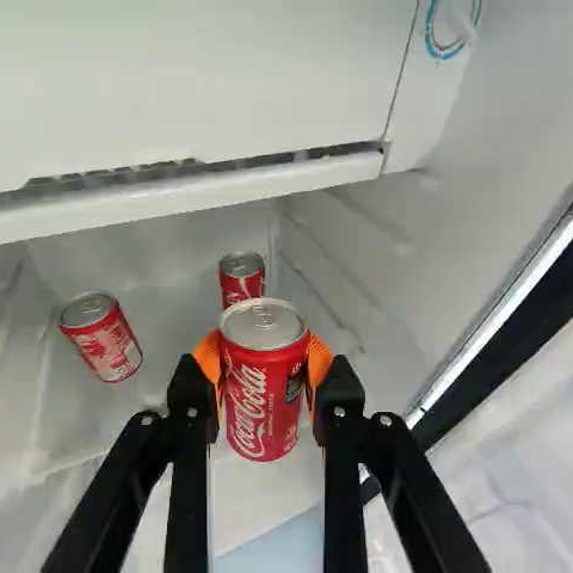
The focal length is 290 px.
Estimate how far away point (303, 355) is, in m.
0.166
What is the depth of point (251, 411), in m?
0.186
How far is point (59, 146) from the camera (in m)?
0.120
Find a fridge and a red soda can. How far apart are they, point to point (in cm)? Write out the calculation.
Fridge: at (411, 154), depth ≈ 20.9 cm
Red soda can: at (241, 269), depth ≈ 33.7 cm
Gap across the image ≈ 15.3 cm
Depth gap = 33.7 − 20.9 = 12.8 cm
Distance = √(gap across the image² + depth gap²) = √(15.3² + 12.8²) = 19.9 cm
